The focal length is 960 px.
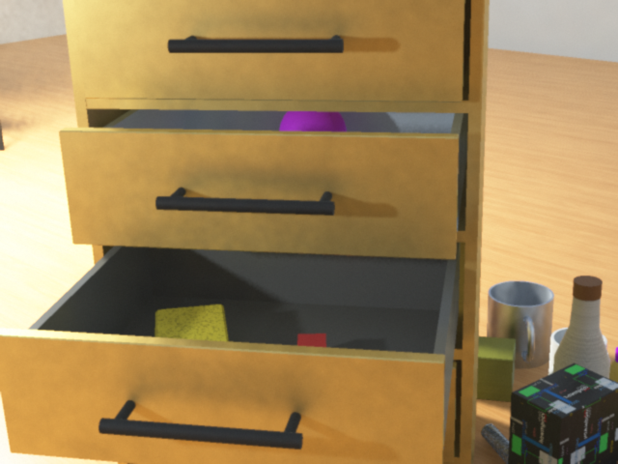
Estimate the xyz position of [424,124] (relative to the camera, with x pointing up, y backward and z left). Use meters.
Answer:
(0.116, -1.030, -0.124)

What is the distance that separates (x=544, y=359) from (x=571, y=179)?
34.74 inches

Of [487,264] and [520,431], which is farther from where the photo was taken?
[487,264]

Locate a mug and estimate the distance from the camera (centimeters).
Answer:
[522, 319], 129.8 centimeters

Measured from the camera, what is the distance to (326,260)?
94.7 cm

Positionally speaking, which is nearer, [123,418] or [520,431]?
[123,418]

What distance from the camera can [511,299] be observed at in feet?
4.53

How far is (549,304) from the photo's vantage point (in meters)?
1.31

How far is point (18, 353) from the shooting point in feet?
2.29

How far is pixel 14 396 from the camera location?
0.71 m

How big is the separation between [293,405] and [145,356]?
11.0 cm

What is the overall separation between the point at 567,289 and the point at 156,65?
96.0 centimetres

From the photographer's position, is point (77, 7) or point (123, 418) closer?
point (123, 418)

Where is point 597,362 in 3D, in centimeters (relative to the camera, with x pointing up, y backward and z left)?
(-14.1, -103.1, -31.0)

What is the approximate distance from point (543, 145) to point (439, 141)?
1.73m

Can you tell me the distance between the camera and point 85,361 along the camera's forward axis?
68.9 cm

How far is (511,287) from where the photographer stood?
1.38 m

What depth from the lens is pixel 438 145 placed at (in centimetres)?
73.6
